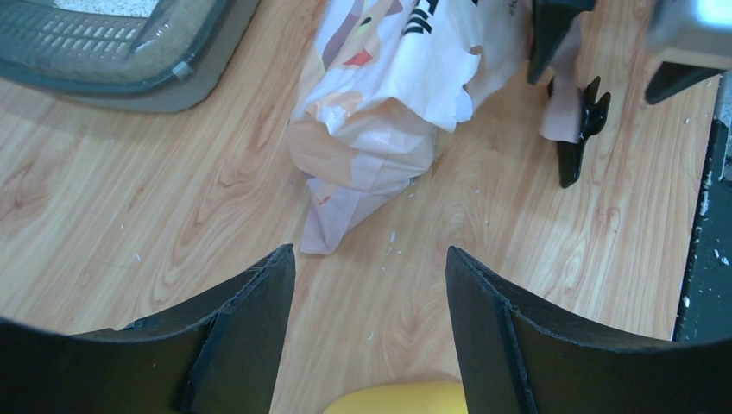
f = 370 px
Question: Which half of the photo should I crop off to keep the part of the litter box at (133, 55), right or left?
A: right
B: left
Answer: A: right

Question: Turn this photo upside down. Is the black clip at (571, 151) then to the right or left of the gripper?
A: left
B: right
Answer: A: left

